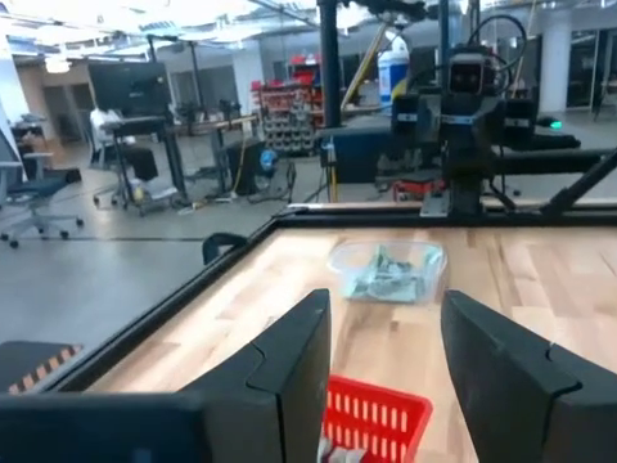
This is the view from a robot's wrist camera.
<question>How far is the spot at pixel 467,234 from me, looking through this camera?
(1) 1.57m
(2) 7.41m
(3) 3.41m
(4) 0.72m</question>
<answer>4</answer>
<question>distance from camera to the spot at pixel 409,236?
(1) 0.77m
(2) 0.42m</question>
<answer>1</answer>
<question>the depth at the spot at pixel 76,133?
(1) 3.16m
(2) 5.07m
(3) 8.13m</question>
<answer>2</answer>
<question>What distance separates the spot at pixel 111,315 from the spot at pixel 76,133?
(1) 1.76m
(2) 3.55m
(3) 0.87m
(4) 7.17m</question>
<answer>2</answer>
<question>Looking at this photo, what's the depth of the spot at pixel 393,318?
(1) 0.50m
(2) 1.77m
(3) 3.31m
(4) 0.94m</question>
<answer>1</answer>
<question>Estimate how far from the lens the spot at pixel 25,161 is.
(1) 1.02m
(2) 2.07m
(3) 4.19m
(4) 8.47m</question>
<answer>3</answer>
